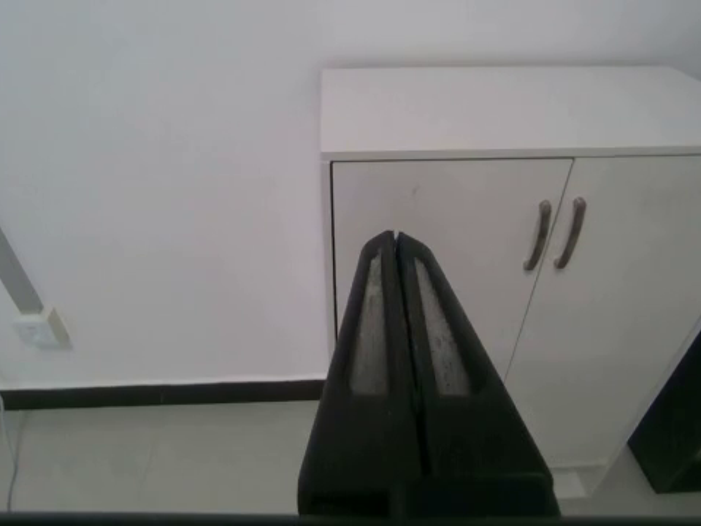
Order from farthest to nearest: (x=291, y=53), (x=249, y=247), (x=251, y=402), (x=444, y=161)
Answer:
(x=251, y=402) → (x=249, y=247) → (x=291, y=53) → (x=444, y=161)

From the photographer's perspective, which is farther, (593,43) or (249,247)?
(249,247)

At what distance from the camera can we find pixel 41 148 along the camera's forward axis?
2.238ft

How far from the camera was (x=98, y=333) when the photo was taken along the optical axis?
0.913 m

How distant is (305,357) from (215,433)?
25.0 centimetres

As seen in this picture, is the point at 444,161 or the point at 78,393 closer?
the point at 444,161

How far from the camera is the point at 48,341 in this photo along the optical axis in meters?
0.892

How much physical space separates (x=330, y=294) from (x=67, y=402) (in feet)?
2.685

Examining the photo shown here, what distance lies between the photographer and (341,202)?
1.476 feet

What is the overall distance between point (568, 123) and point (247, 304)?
0.617 m

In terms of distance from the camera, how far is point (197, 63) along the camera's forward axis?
0.624 meters

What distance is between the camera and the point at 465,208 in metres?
0.469

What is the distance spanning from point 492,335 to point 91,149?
0.610 m

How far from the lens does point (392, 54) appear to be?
62.9 centimetres

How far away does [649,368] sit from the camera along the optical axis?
648mm

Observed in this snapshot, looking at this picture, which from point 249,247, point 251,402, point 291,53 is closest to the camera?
point 291,53

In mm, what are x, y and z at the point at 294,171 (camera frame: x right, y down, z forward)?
(-85, -137, 723)

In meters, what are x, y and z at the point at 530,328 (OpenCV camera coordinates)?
(0.224, 0.081, 0.588)

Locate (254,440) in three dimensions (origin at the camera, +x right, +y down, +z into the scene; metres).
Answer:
(-0.198, 0.368, 0.987)

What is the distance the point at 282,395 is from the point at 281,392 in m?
0.011

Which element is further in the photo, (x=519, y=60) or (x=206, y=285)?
(x=206, y=285)

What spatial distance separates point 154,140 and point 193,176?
72 millimetres

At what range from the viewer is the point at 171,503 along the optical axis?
902 mm
